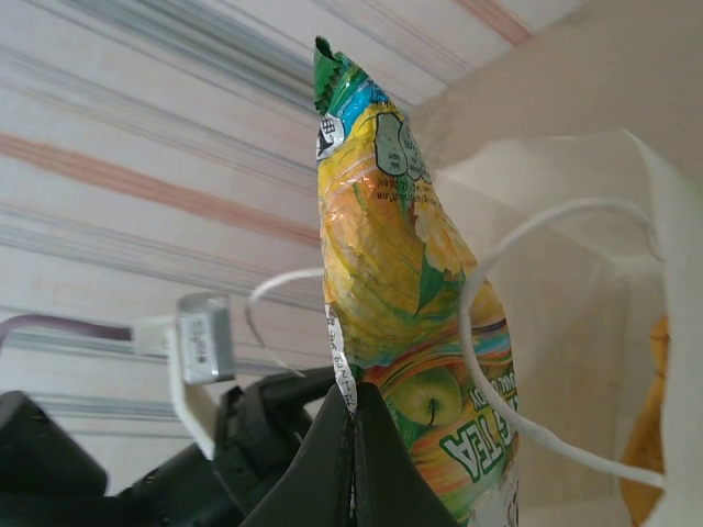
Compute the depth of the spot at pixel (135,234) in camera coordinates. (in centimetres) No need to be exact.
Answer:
It's roughly 59 centimetres from the lens.
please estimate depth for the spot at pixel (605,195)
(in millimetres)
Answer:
That's 446 millimetres.
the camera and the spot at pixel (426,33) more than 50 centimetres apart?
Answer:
Yes.
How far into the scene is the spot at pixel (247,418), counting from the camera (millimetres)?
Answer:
Around 200 millimetres.
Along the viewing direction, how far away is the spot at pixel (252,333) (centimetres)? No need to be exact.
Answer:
Roughly 67 centimetres.
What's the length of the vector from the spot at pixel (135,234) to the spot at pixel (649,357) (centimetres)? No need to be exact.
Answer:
roughly 61 centimetres
